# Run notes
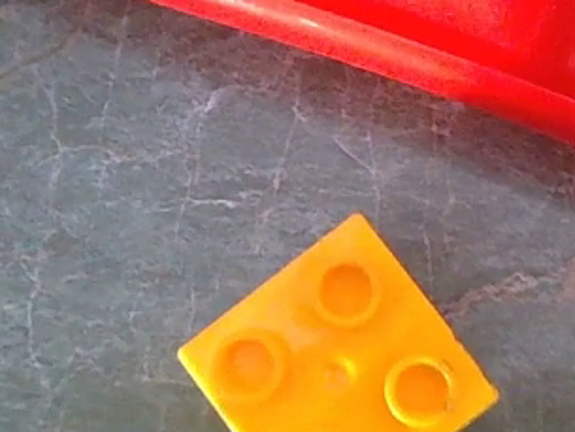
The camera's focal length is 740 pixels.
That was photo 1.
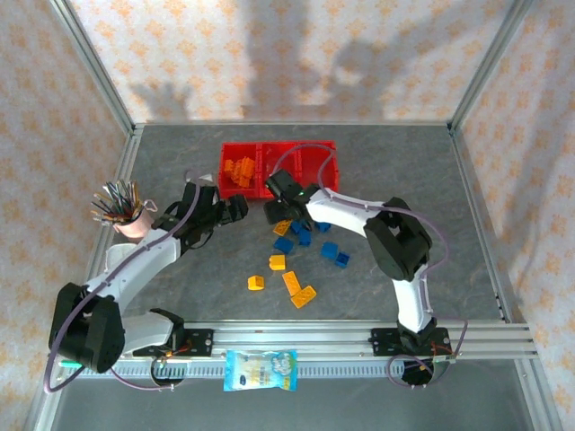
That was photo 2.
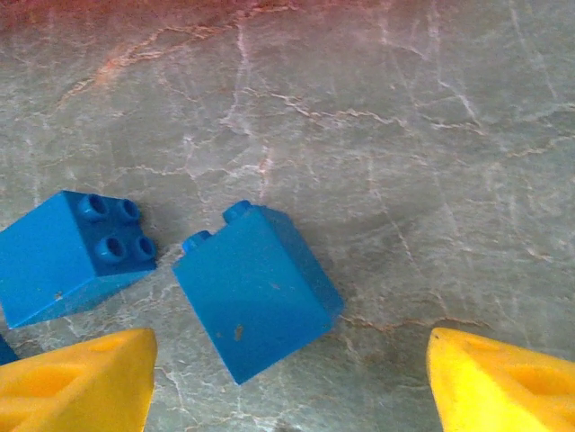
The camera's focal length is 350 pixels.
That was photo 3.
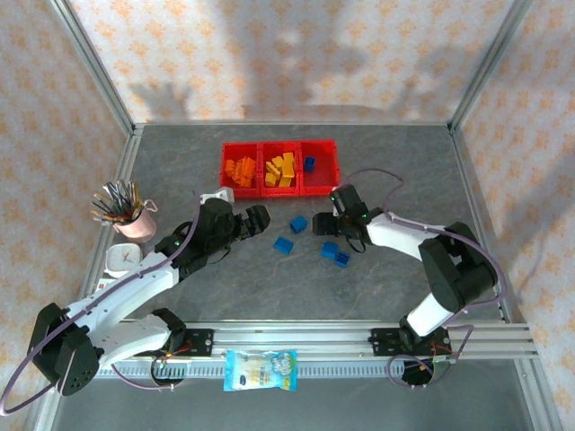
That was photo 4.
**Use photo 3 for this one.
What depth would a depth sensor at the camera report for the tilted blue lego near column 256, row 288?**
Approx. 9.4 centimetres.

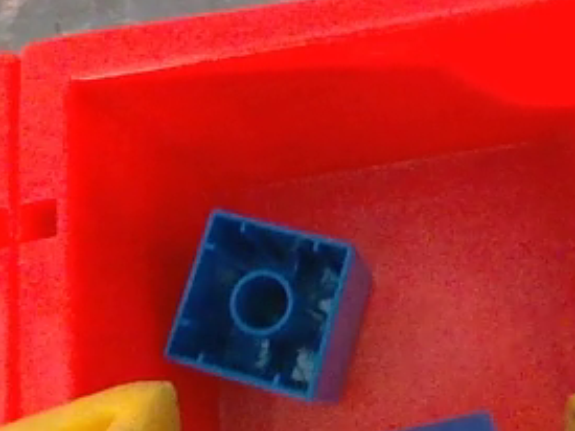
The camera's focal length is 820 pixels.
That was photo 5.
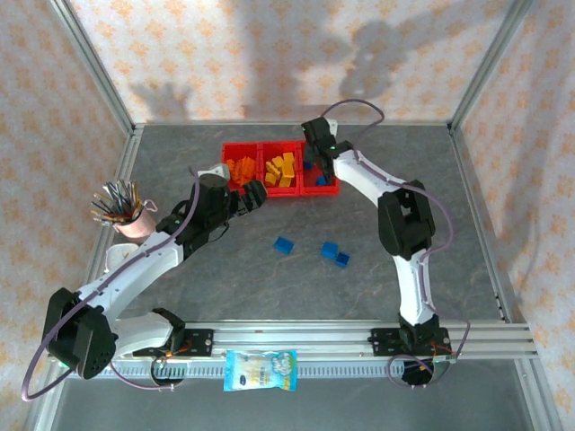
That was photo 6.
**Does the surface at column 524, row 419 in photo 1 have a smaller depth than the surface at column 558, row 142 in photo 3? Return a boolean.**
False

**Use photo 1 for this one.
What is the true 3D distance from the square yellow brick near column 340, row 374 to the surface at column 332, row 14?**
Approx. 5.1 centimetres.

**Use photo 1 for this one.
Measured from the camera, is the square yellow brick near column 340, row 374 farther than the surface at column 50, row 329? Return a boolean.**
False

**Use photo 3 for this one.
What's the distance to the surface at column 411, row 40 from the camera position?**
Approx. 12.0 centimetres.

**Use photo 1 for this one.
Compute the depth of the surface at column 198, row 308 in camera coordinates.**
Approx. 14.2 centimetres.

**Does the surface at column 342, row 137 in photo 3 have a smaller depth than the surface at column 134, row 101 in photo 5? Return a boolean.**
True

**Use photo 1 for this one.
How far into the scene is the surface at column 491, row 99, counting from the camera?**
Approx. 10.8 centimetres.

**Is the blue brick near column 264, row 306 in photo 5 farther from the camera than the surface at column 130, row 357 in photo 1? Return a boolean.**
True

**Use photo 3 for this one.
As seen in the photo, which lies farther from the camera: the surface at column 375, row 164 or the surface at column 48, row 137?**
The surface at column 48, row 137.

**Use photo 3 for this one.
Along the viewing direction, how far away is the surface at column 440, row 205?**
Approx. 11.4 centimetres.

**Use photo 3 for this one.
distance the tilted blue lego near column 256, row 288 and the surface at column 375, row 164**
Approx. 5.9 centimetres.

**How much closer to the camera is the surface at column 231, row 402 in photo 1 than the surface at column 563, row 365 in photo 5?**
9.6 centimetres.

